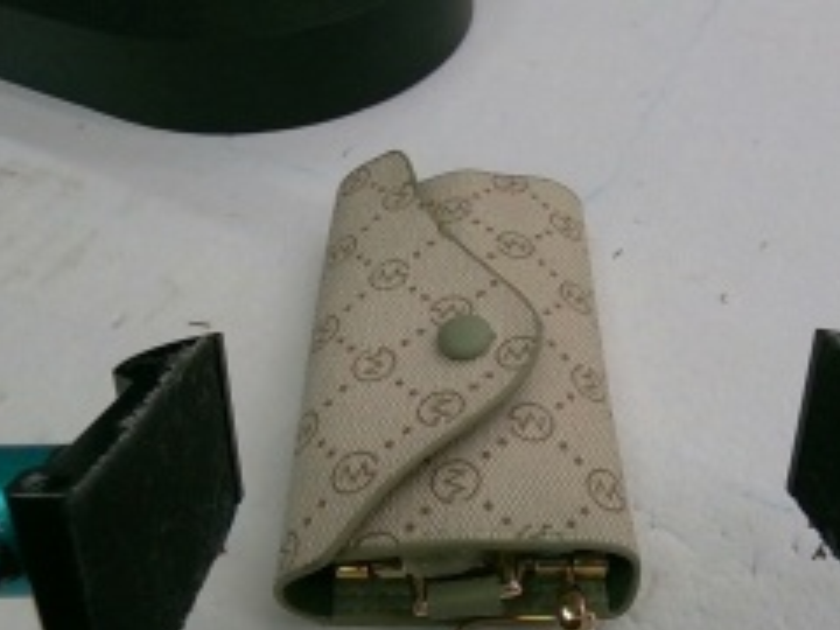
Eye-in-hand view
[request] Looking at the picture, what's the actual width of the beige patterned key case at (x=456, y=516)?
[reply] About 6 cm, judging by the image.
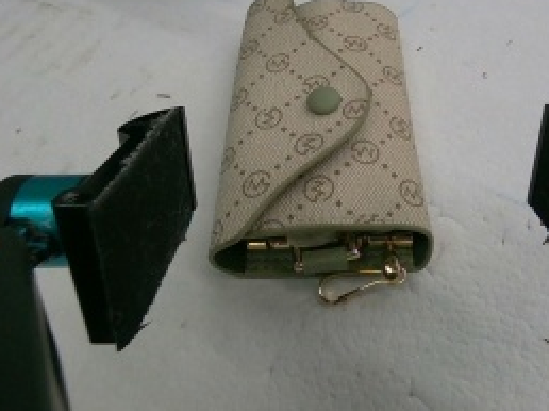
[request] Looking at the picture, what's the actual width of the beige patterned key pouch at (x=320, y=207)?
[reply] About 6 cm, judging by the image.
